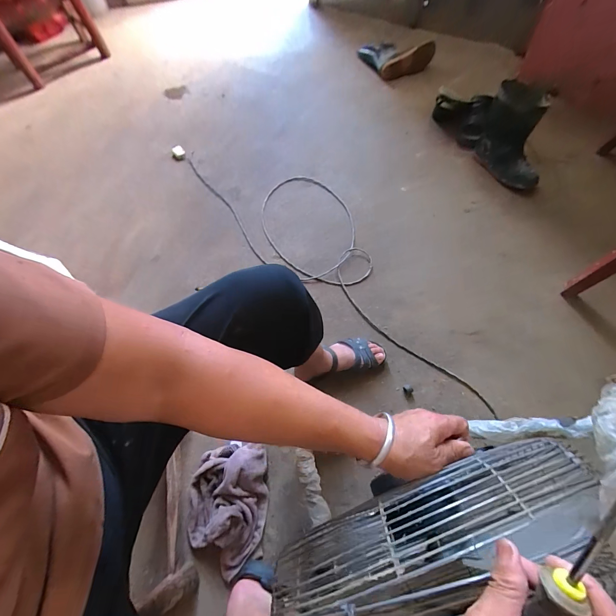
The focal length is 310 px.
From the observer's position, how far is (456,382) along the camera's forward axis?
0.791m

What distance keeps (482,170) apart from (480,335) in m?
0.606

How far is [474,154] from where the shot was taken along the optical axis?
43.93 inches

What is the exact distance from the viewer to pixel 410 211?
40.70 inches

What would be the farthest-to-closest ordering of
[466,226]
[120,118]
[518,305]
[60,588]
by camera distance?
[120,118]
[466,226]
[518,305]
[60,588]

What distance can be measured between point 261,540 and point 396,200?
1037 millimetres

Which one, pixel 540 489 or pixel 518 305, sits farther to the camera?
pixel 518 305

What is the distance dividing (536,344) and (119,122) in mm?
1659

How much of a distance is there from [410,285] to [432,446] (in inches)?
25.27

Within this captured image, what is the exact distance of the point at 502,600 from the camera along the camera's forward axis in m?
0.213

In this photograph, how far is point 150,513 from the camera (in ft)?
2.297

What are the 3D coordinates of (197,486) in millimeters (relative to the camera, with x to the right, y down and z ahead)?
(-251, 407, 705)

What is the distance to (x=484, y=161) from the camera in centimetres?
110.1

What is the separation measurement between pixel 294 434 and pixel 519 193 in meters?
1.137

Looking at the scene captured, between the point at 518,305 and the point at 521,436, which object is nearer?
the point at 521,436

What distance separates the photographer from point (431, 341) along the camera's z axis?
84.5cm

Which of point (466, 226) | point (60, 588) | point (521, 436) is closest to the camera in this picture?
point (60, 588)

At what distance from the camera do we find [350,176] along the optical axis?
117.7 centimetres

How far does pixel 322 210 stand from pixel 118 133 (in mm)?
917

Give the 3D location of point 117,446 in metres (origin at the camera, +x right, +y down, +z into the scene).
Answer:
(-0.217, 0.159, 0.354)

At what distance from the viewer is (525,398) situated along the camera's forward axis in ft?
2.452

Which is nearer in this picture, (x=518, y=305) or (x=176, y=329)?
(x=176, y=329)

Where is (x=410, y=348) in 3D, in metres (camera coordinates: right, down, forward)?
(0.277, 0.109, 0.836)
